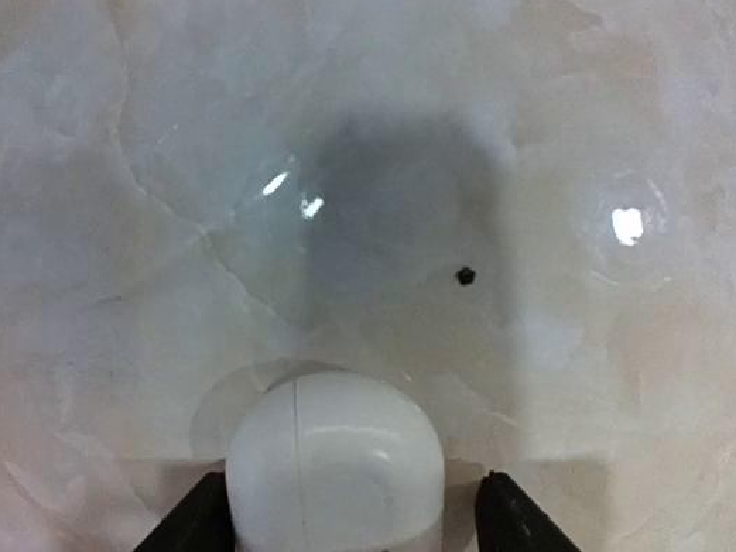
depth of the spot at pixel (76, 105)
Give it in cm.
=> ~8.9 centimetres
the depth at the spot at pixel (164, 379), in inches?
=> ~3.7 inches
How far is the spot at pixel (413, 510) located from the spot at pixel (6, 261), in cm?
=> ~10.4 centimetres
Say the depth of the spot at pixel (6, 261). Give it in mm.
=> ~91 millimetres
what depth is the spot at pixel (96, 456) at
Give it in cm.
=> ~9.6 centimetres
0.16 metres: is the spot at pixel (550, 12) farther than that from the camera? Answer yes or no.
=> no
